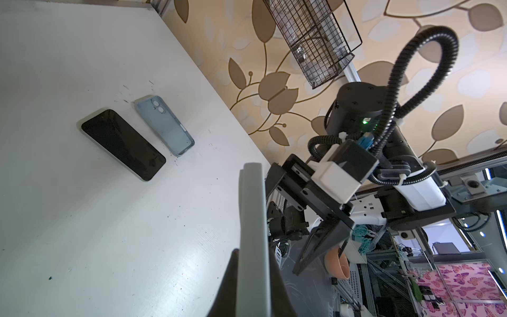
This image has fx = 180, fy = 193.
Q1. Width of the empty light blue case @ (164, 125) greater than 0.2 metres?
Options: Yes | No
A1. No

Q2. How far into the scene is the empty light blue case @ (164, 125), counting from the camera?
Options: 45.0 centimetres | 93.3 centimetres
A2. 45.0 centimetres

